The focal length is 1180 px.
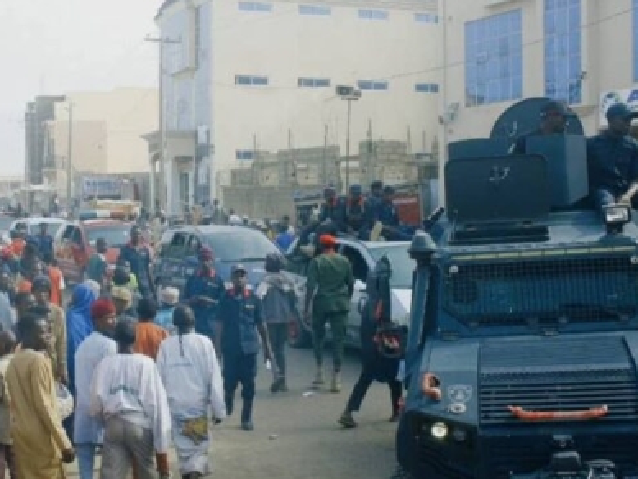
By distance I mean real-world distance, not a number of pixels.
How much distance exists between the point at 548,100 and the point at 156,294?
1066cm

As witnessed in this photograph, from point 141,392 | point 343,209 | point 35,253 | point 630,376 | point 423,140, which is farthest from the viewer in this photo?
point 423,140

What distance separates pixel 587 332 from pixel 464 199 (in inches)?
60.2

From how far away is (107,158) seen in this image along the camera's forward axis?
250ft

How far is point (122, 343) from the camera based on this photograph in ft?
27.5

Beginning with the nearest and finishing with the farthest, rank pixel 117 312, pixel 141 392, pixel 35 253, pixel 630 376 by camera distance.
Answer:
pixel 630 376, pixel 141 392, pixel 117 312, pixel 35 253

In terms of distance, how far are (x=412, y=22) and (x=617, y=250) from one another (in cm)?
4772

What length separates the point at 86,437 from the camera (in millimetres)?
8649

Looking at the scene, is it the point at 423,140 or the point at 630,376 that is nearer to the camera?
the point at 630,376

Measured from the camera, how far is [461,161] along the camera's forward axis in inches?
337

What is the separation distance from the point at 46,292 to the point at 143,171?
6462 centimetres

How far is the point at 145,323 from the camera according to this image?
1014 centimetres

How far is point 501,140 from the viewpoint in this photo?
10.4 meters

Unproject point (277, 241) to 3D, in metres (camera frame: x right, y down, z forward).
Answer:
(-0.80, 0.05, 23.13)

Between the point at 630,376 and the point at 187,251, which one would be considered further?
the point at 187,251

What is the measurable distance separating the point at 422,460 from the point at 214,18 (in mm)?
44374

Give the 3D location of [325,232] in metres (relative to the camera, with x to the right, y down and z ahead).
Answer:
(0.09, -0.10, 16.57)

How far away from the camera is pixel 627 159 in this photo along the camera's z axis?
32.0ft

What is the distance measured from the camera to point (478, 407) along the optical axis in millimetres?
6712

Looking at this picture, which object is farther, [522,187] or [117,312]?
[117,312]

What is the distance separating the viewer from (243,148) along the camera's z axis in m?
49.9

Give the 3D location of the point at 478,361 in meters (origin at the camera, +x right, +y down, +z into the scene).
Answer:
(0.95, 0.73, 7.13)

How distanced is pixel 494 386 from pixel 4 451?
3667 mm
